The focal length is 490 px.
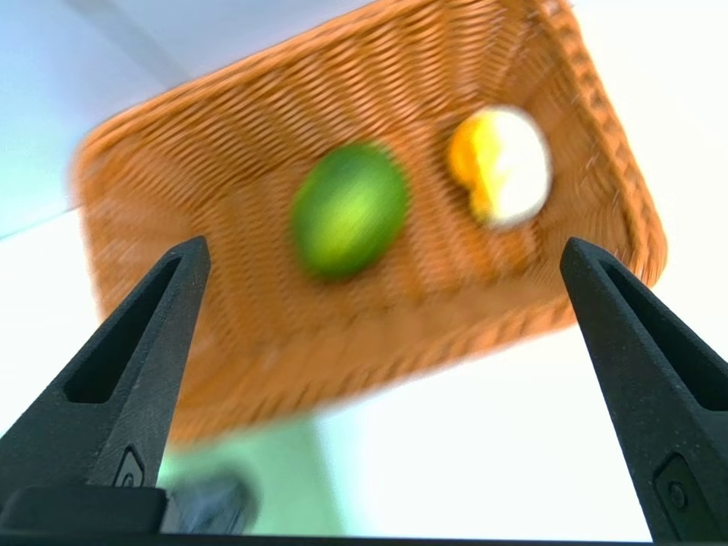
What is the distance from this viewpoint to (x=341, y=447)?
0.33m

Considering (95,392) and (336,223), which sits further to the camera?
(336,223)

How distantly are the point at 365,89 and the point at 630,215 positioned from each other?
16.8 centimetres

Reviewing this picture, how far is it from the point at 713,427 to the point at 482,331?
6.41 inches

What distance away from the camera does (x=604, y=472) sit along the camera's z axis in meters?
0.30

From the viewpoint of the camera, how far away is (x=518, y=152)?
10.70 inches

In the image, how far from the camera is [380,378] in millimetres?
242

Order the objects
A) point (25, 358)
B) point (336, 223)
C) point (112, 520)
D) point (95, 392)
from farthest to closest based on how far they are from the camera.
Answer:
point (25, 358)
point (336, 223)
point (95, 392)
point (112, 520)

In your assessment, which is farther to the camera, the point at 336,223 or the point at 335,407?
the point at 335,407

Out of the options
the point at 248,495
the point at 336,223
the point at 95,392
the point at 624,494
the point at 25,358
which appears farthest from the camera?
the point at 25,358

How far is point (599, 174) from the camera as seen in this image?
249 millimetres

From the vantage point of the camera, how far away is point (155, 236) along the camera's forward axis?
32.4 centimetres

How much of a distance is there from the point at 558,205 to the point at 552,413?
0.13 metres

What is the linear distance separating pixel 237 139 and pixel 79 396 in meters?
0.27

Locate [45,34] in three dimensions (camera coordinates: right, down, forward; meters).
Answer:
(-0.150, -0.112, 0.223)

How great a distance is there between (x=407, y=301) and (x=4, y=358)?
33.3 centimetres

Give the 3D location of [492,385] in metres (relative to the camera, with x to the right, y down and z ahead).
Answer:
(0.082, 0.072, 0.318)

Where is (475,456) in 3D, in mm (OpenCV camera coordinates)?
(70, 117, 314)

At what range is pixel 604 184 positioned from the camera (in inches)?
9.71

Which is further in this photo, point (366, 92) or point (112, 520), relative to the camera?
point (366, 92)

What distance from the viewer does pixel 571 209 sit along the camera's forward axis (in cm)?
27.7

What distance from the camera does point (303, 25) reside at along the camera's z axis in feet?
0.90

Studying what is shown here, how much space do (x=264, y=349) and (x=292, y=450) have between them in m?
0.07
